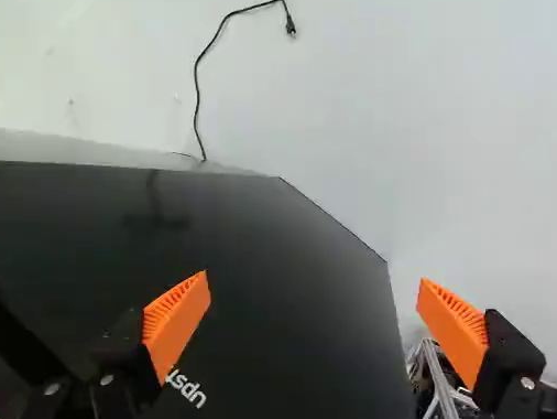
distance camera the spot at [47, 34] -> 124 cm
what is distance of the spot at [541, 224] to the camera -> 65 cm
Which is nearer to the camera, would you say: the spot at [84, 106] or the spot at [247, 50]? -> the spot at [247, 50]
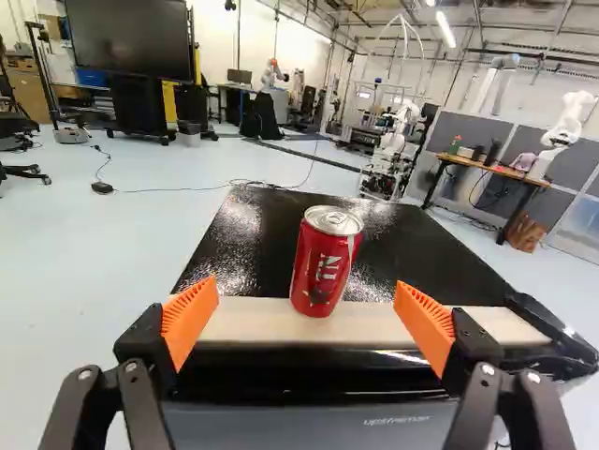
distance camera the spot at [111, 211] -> 177 cm
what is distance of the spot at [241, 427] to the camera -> 20 cm
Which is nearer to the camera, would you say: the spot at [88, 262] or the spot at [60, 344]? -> the spot at [60, 344]
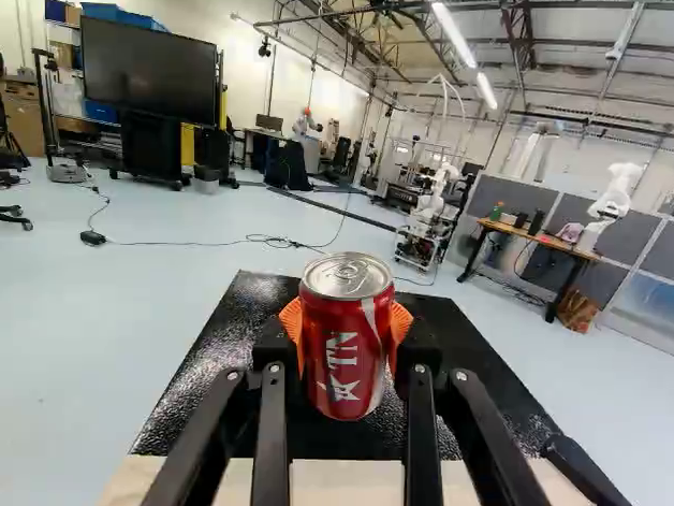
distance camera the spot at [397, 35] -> 628 cm
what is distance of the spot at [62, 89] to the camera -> 379 cm
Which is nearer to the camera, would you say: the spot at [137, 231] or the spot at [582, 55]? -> the spot at [137, 231]
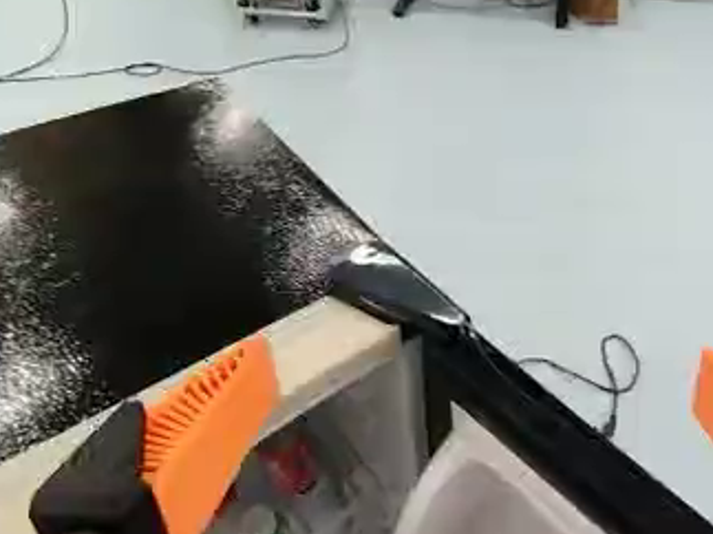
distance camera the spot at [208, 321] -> 36 cm
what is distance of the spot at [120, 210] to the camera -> 45 cm
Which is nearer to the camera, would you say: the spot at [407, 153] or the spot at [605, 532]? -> the spot at [605, 532]
